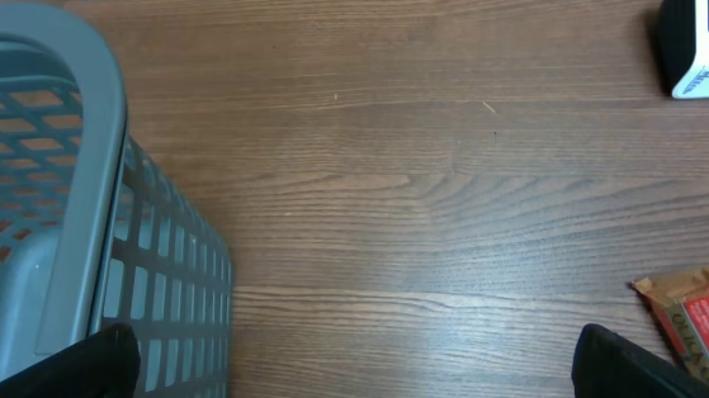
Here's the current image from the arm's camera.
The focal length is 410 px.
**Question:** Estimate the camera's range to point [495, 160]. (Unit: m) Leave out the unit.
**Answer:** 0.440

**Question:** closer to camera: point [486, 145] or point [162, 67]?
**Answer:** point [486, 145]

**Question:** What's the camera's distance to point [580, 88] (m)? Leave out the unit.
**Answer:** 0.458

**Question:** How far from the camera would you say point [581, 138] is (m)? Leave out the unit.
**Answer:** 0.439

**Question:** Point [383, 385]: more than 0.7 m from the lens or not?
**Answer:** no

